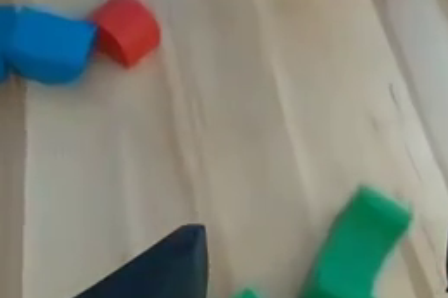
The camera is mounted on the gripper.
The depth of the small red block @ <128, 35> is 295 millimetres.
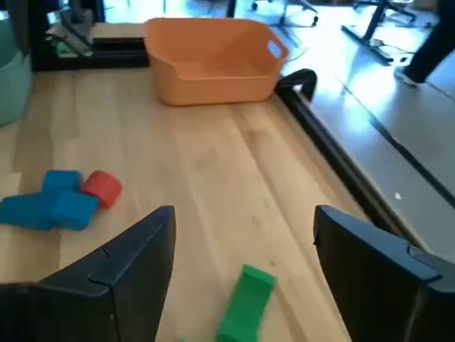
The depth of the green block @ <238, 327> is 239 millimetres.
